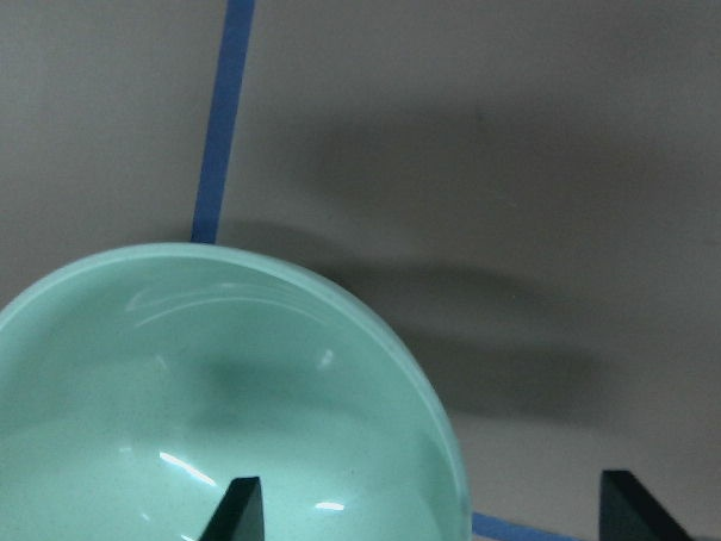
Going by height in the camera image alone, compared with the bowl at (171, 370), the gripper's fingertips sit lower.
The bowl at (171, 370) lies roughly 10 cm from the fingertips.
